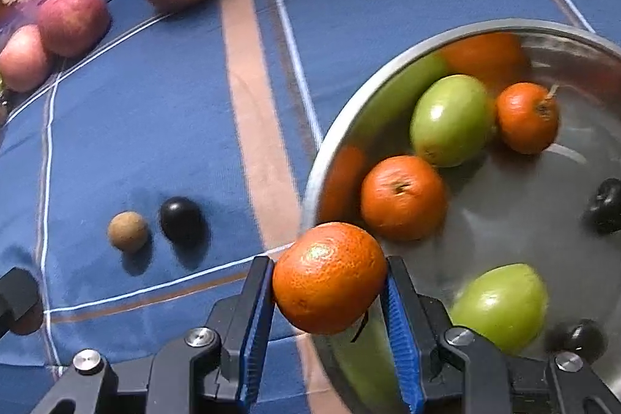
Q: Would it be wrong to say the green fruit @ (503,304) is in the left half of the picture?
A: yes
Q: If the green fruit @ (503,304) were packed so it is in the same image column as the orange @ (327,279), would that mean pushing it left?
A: yes
